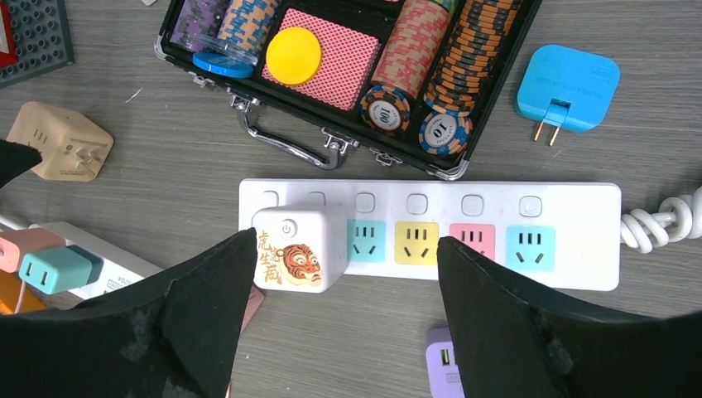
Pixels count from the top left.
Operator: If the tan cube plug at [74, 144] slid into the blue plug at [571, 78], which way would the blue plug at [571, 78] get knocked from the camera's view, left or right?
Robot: Right.
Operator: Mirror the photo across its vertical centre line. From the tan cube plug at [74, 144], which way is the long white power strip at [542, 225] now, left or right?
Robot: Left.
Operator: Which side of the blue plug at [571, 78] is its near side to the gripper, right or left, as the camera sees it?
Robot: Left.
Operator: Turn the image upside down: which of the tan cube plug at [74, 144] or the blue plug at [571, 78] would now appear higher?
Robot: The tan cube plug.
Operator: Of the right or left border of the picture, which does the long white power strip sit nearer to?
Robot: Right.
